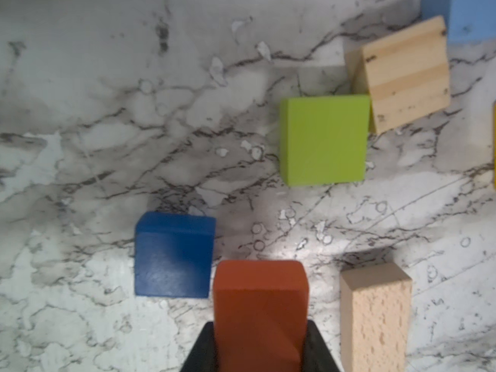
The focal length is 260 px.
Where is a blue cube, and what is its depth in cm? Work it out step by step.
Position in the image: (173, 239)
Opposite edges: (135, 252), (212, 258)
Size in pixels = sqrt((212 - 135)^2 + (258 - 252)^2) = 77 px
Real size ≈ 2.9 cm
Depth = focal length * real size / size in pixels = 260 * 2.9 / 77 = 9.8 cm
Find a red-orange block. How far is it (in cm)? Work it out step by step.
Position in the image: (260, 290)
Opposite edges: (215, 337), (304, 337)
Size in pixels = 304 - 215 = 89 px
Real size ≈ 2.9 cm
Depth = focal length * real size / size in pixels = 260 * 2.9 / 89 = 8.5 cm
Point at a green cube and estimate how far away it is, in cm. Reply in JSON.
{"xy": [324, 124], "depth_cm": 9.1}
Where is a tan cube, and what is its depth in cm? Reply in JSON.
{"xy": [374, 287], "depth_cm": 11.6}
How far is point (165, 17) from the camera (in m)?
0.090
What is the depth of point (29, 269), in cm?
11.1
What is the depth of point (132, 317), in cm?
12.3
